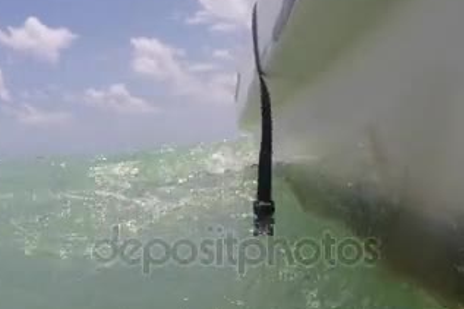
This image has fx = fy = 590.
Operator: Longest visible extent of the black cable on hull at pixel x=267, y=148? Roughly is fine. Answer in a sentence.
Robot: A ruler laid along the black cable on hull at pixel x=267, y=148 would read about 0.6 metres.
